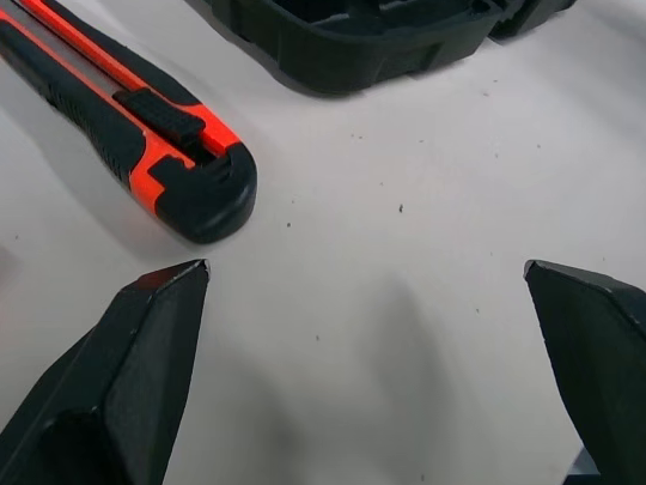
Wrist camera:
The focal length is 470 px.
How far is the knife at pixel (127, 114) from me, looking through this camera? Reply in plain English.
The distance from the camera to the knife at pixel (127, 114) is 148 mm.
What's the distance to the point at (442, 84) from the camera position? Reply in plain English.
From the viewpoint of this photo, the point at (442, 84) is 217 mm away.
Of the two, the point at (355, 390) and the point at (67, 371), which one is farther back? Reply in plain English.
Checking the point at (355, 390) against the point at (67, 371), the farther from the camera turns out to be the point at (355, 390).
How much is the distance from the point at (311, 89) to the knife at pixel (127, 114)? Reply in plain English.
The segment joining the point at (311, 89) and the knife at pixel (127, 114) has a length of 75 mm.
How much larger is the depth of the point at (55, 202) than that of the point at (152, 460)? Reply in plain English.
The extra depth of the point at (55, 202) over the point at (152, 460) is 65 mm.
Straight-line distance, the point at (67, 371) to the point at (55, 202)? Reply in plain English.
The point at (67, 371) and the point at (55, 202) sit about 89 mm from each other.
